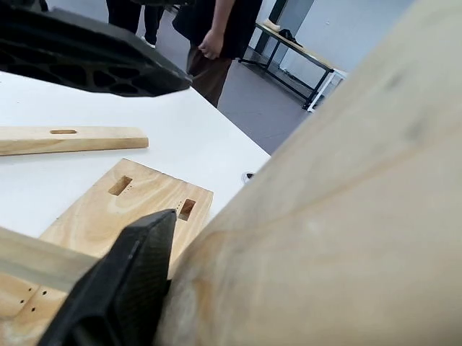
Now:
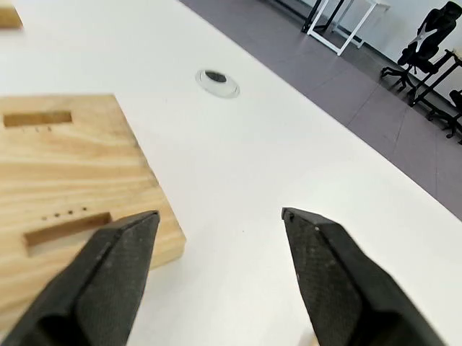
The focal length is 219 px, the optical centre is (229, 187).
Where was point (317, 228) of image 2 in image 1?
on the gripper
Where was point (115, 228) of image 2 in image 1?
on the gripper
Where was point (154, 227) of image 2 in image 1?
on the gripper
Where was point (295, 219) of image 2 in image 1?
on the gripper
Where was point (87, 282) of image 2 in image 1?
on the gripper
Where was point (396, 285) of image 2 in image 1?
on the gripper
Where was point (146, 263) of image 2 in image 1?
on the gripper
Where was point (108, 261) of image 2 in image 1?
on the gripper
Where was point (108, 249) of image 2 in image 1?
on the gripper
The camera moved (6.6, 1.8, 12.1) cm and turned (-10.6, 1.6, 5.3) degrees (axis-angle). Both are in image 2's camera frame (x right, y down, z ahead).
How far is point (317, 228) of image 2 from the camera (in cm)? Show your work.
Match in image 1: it moves with the camera, so can't triangulate
Depth by eye ≈ 7.0 cm
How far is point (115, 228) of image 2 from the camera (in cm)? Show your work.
Match in image 1: it moves with the camera, so can't triangulate
Depth by eye ≈ 7.2 cm
